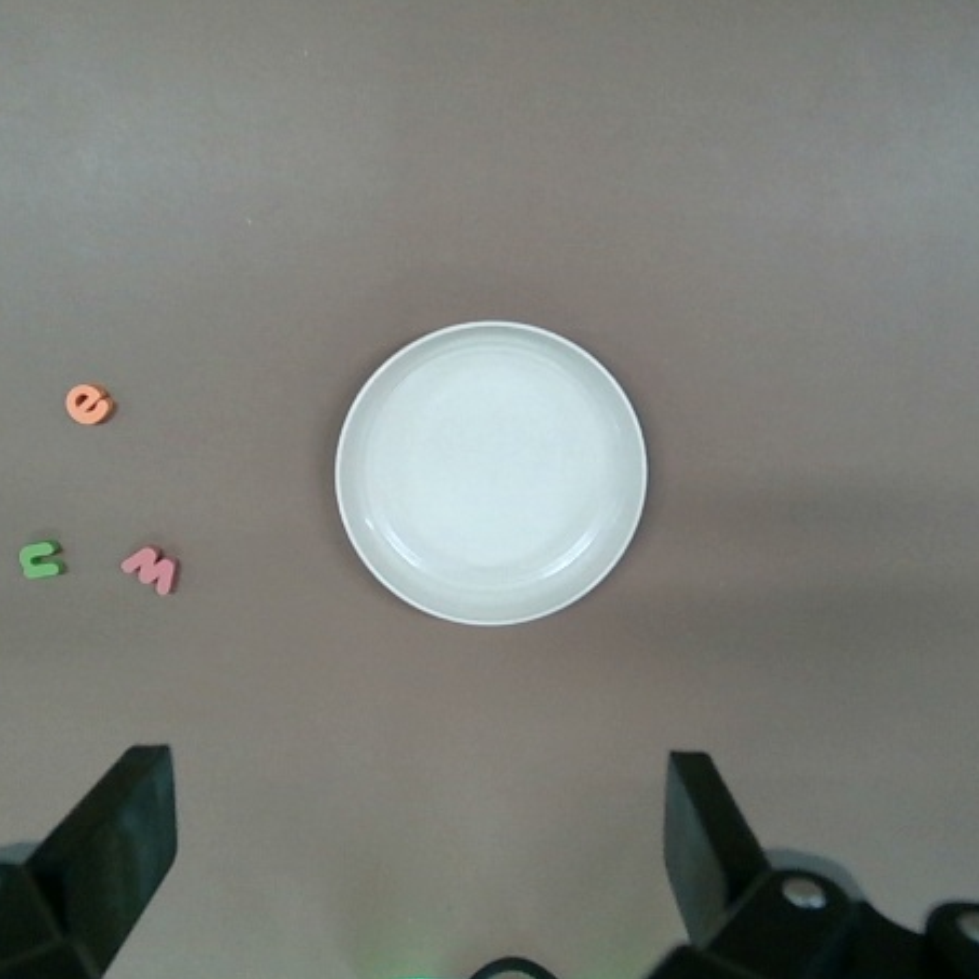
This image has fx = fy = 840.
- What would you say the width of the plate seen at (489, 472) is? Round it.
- 20 cm
